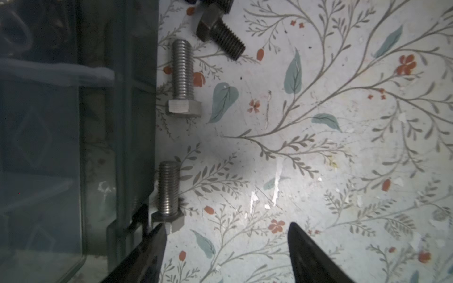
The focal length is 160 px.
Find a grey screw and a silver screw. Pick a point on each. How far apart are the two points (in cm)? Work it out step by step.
Grey screw: pixel (211, 27), depth ≈ 10.4 cm
Silver screw: pixel (169, 167), depth ≈ 12.3 cm
Gap across the image ≈ 9.5 cm
Depth gap = 12.3 - 10.4 = 1.9 cm
Distance = √(gap across the image² + depth gap²) = √(9.5² + 1.9²) = 9.7 cm
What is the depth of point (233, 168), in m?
0.137
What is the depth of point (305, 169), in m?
0.138
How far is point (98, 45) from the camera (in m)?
0.122
